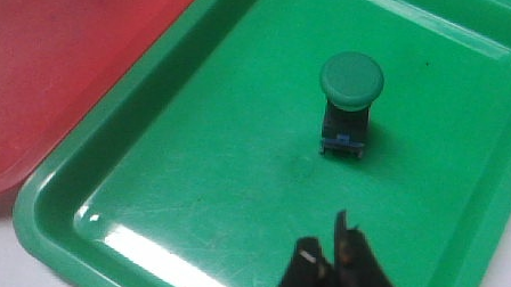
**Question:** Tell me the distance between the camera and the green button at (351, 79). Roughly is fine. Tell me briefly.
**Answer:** Maybe 13 inches.

